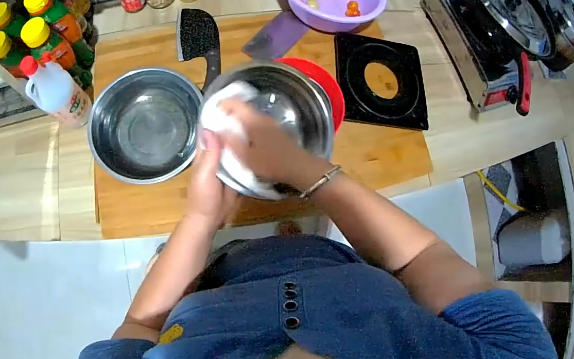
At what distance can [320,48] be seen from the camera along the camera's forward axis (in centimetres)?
69.2

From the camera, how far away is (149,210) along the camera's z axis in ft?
1.87

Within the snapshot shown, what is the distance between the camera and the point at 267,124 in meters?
0.34

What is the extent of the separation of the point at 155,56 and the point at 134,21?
0.13 m

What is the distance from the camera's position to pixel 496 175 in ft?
4.97

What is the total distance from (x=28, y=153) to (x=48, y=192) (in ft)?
0.37

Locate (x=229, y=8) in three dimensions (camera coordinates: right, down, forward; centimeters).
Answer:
(-12.8, -40.9, 67.0)

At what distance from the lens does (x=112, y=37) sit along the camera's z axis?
598 millimetres

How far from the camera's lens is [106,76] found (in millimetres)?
591

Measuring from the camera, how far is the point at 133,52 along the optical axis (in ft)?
2.02

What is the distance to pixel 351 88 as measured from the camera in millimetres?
653

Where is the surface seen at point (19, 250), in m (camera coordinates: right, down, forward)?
(-1.357, 0.451, 1.195)

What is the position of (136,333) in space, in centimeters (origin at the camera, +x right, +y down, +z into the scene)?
(-16.1, 18.5, 30.5)

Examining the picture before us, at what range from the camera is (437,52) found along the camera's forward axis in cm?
78.5
